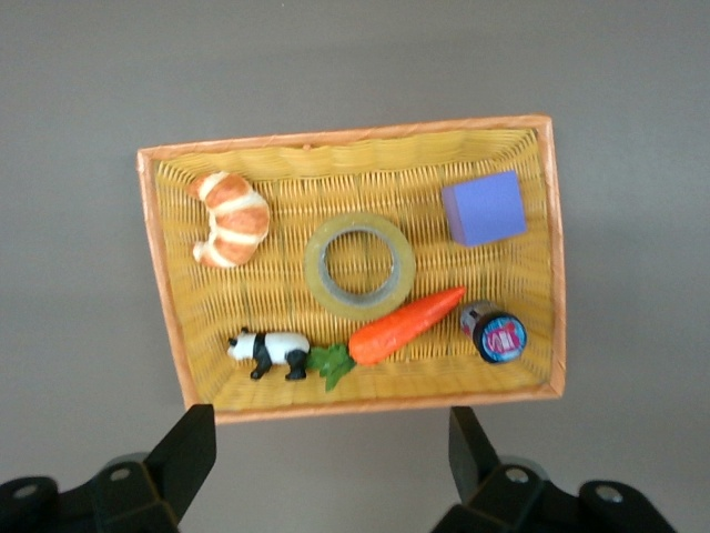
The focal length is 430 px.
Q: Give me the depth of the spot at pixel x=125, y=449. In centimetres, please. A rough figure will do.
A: 51 centimetres
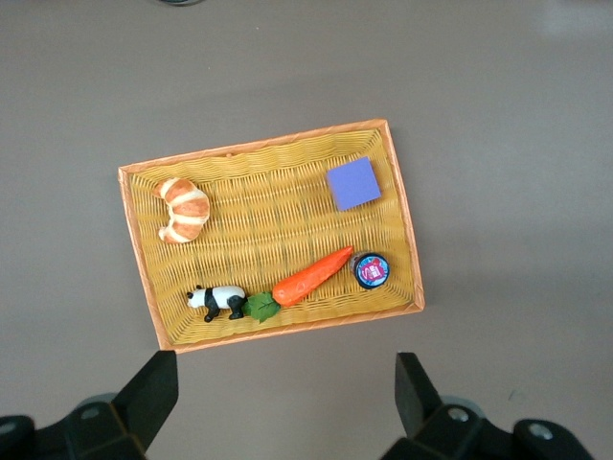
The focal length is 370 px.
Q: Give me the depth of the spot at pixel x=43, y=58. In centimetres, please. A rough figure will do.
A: 58 centimetres
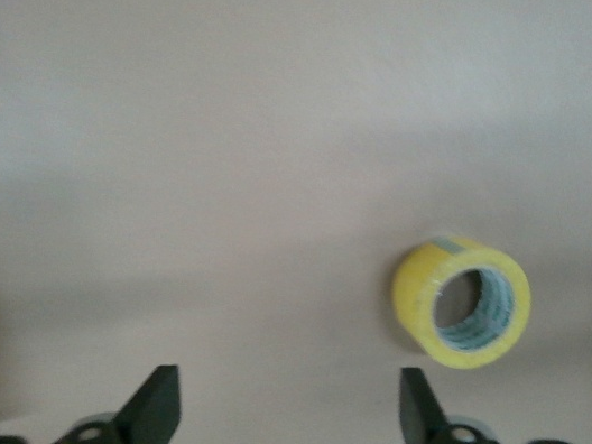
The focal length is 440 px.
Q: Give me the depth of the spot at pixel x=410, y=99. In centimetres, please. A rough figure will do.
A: 36 centimetres
